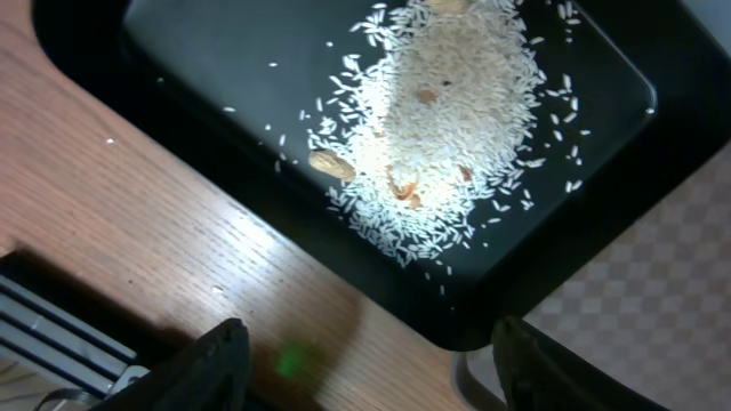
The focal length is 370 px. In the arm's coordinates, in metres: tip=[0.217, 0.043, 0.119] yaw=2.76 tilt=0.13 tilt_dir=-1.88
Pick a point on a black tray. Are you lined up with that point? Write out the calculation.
Black tray: at (643, 62)
Going straight down, the gripper lands at: (369, 194)
Offset right in the image ≈ 0.136 m
Offset up in the image ≈ 0.074 m
Image right, in the arm's axes = (cos(yaw), sin(yaw)) = (cos(2.76), sin(2.76)) = (-0.928, 0.372)
Image up, in the arm's axes = (-sin(yaw), cos(yaw)) = (-0.372, -0.928)
Move = offset right × image right + offset up × image up = 0.136 × (-0.928, 0.372) + 0.074 × (-0.372, -0.928) = (-0.154, -0.018) m
New position = tip + move = (0.217, 0.043) + (-0.154, -0.018) = (0.063, 0.025) m
Distance to move = √((-0.154)² + (-0.018)²) = 0.155 m
Lined up (within 0.02 m)? 0.155 ≥ 0.02, so no
